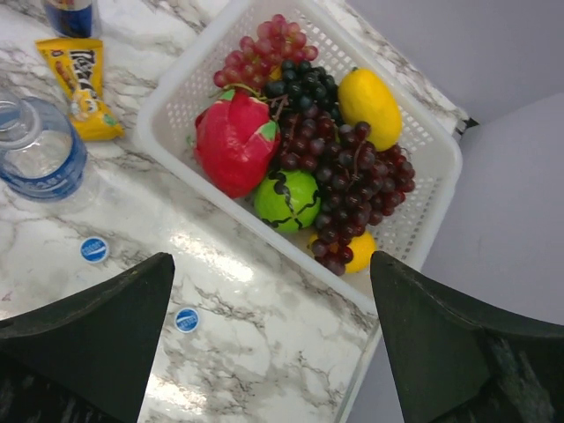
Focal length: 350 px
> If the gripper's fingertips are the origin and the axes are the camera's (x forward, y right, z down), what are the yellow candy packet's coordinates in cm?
(21.6, -21.7, -18.2)
